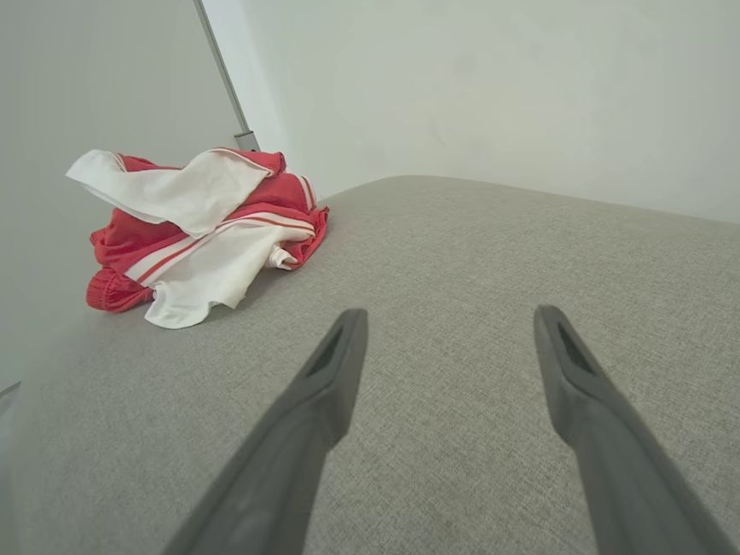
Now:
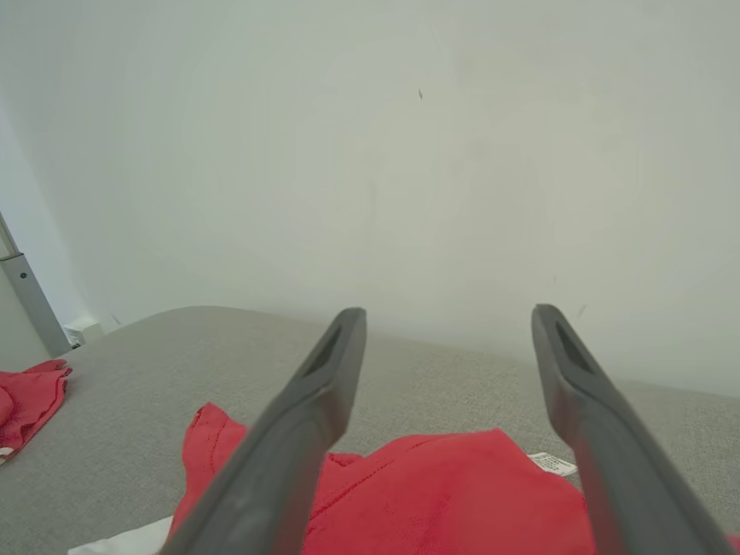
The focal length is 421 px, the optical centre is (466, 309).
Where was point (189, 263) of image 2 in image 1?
[395, 131]
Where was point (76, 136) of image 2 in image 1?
[294, 1]
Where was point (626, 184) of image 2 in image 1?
out of view
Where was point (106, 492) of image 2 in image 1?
[396, 291]
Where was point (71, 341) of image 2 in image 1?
hidden
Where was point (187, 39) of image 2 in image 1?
out of view
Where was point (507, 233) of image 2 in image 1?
out of view
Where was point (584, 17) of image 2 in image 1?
out of view
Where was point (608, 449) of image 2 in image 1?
on the gripper
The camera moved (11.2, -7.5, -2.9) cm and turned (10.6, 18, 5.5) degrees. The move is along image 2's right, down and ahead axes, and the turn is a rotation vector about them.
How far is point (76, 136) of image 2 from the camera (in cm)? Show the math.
Same point in image 1: (294, 1)
Lens distortion: too large to triangulate
Estimated depth: about 74.2 cm
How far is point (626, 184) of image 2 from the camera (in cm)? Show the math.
Same point in image 1: out of view, so can't triangulate
Estimated depth: about 44.5 cm
